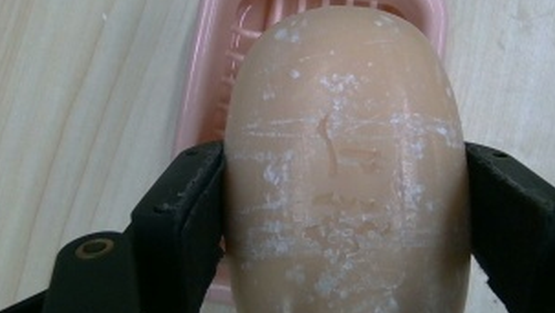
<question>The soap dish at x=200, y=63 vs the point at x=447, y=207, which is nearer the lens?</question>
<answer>the point at x=447, y=207</answer>
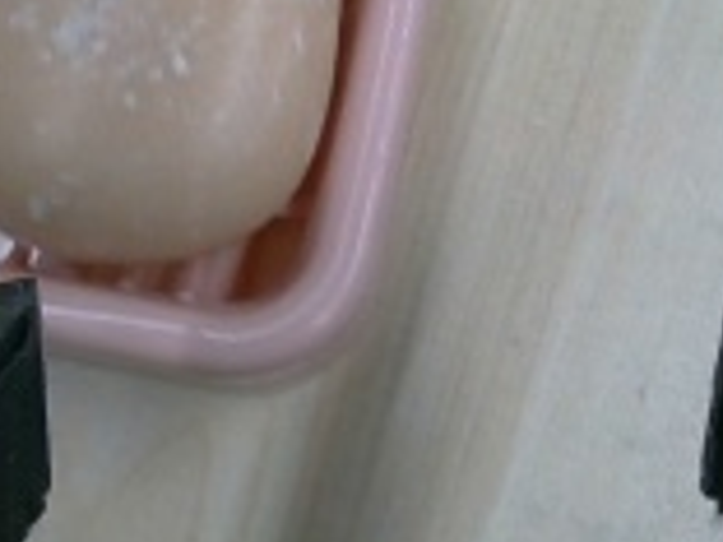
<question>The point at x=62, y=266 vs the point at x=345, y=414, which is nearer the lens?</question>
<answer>the point at x=62, y=266</answer>
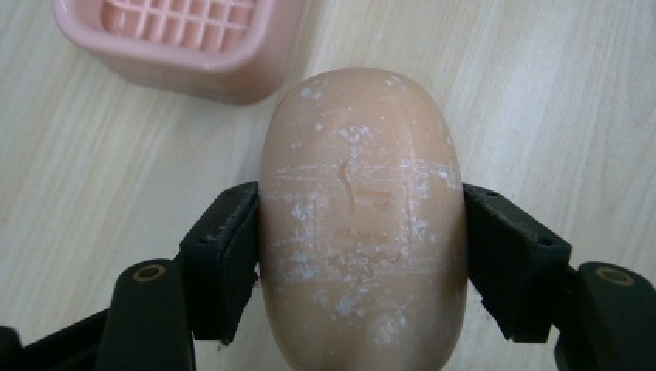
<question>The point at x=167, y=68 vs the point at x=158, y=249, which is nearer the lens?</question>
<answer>the point at x=167, y=68</answer>
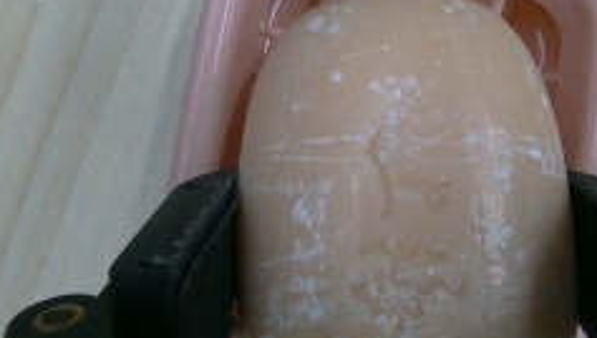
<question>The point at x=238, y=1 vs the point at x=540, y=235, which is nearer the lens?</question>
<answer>the point at x=540, y=235</answer>
